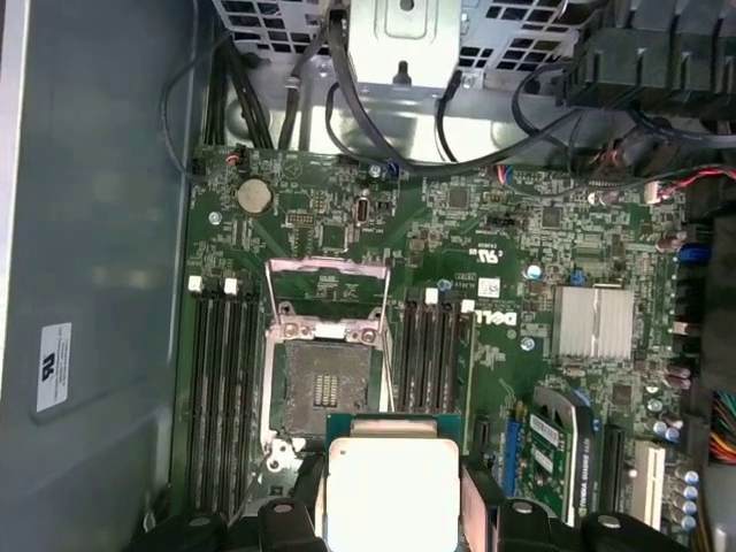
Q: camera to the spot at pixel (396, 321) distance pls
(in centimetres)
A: 27.8
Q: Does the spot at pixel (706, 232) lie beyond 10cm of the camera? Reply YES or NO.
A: YES.
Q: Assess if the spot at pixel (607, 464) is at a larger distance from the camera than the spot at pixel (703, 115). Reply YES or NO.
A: YES.
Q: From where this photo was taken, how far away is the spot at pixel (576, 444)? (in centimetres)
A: 21.1
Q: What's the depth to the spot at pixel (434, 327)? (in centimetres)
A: 27.5
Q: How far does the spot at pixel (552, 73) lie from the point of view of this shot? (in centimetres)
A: 28.7
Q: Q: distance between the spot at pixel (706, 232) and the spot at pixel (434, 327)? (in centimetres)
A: 17.2
